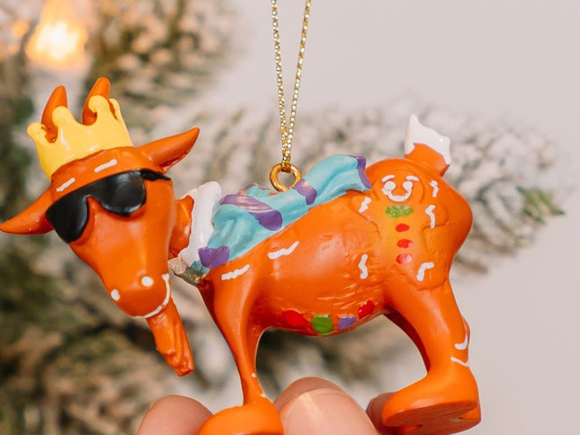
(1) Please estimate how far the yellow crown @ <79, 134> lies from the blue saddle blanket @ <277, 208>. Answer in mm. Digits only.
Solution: 34
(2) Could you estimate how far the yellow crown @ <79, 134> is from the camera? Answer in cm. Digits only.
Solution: 17.2
